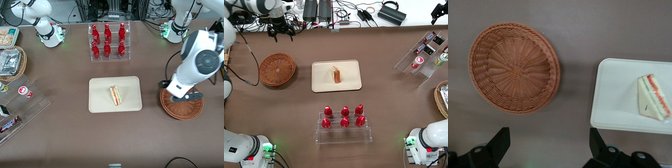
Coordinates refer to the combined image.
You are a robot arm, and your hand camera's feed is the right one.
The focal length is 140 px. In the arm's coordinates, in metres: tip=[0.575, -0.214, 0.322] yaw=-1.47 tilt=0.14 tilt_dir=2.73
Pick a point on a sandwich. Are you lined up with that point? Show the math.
Sandwich: at (654, 97)
Spot straight below the gripper: (563, 74)
Gap right in the picture ≈ 0.283 m
Gap up in the picture ≈ -0.058 m
Picture right, in the arm's axes = (cos(yaw), sin(yaw)) = (cos(-1.47), sin(-1.47)) = (0.101, -0.995)
Picture up, in the arm's axes = (-sin(yaw), cos(yaw)) = (0.995, 0.101)
Move = gap right * picture right + gap up * picture up = 0.283 * (0.101, -0.995) + (-0.058) * (0.995, 0.101) = (-0.029, -0.287) m
New position = tip + move = (0.575, -0.214) + (-0.029, -0.287) = (0.546, -0.501) m
Distance to move = sqrt((-0.029)^2 + (-0.287)^2) = 0.288 m
Lined up (within 0.02 m)? 0.288 >= 0.02, so no
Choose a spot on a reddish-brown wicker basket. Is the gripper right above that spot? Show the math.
Reddish-brown wicker basket: at (514, 68)
Spot straight below the gripper: (563, 74)
Gap right in the picture ≈ -0.167 m
Gap up in the picture ≈ 0.022 m
Picture right, in the arm's axes = (cos(yaw), sin(yaw)) = (cos(-1.47), sin(-1.47)) = (0.101, -0.995)
Picture up, in the arm's axes = (-sin(yaw), cos(yaw)) = (0.995, 0.101)
Move = gap right * picture right + gap up * picture up = -0.167 * (0.101, -0.995) + 0.022 * (0.995, 0.101) = (0.005, 0.168) m
New position = tip + move = (0.575, -0.214) + (0.005, 0.168) = (0.580, -0.046) m
Distance to move = sqrt(0.005^2 + 0.168^2) = 0.168 m
Lined up (within 0.02 m)? 0.168 >= 0.02, so no
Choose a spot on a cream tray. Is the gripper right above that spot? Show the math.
Cream tray: at (616, 105)
Spot straight below the gripper: (563, 74)
Gap right in the picture ≈ 0.194 m
Gap up in the picture ≈ -0.113 m
Picture right, in the arm's axes = (cos(yaw), sin(yaw)) = (cos(-1.47), sin(-1.47)) = (0.101, -0.995)
Picture up, in the arm's axes = (-sin(yaw), cos(yaw)) = (0.995, 0.101)
Move = gap right * picture right + gap up * picture up = 0.194 * (0.101, -0.995) + (-0.113) * (0.995, 0.101) = (-0.093, -0.204) m
New position = tip + move = (0.575, -0.214) + (-0.093, -0.204) = (0.482, -0.418) m
Distance to move = sqrt((-0.093)^2 + (-0.204)^2) = 0.224 m
Lined up (within 0.02 m)? 0.224 >= 0.02, so no
